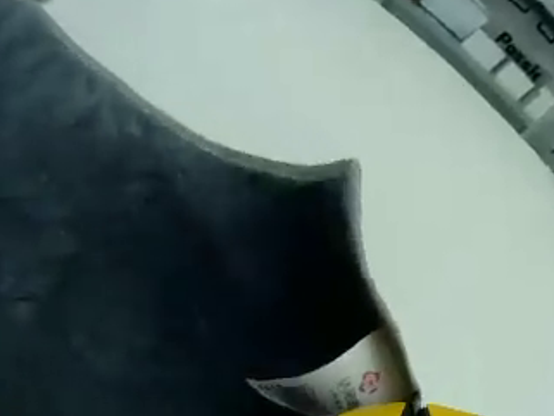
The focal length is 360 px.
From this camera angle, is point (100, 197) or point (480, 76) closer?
point (100, 197)

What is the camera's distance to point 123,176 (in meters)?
0.17

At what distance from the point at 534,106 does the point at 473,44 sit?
577 millimetres

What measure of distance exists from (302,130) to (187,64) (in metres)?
0.10

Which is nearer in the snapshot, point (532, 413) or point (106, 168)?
point (106, 168)

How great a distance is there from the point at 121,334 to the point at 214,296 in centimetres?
4.4

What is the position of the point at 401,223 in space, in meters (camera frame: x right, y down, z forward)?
(0.092, 0.011, 0.260)

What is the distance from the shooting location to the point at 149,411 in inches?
4.31

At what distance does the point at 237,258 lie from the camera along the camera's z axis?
167 millimetres

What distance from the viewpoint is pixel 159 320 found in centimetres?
13.4

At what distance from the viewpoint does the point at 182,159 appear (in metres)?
0.19

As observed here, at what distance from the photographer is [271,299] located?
15.9 centimetres

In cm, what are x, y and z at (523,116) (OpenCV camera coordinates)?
(146.5, -60.8, 181.9)

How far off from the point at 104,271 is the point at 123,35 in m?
0.18

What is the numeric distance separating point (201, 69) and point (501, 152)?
563 millimetres

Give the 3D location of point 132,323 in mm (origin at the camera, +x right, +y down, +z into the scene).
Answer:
(-58, 41, 128)

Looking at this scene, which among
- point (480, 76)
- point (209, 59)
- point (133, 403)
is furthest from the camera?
point (480, 76)

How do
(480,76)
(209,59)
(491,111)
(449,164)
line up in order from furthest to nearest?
1. (480,76)
2. (491,111)
3. (449,164)
4. (209,59)

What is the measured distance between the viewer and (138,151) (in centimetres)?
17.9

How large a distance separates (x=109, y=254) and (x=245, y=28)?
0.27 m

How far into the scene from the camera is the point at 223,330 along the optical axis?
143mm

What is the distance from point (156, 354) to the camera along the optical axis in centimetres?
12.5
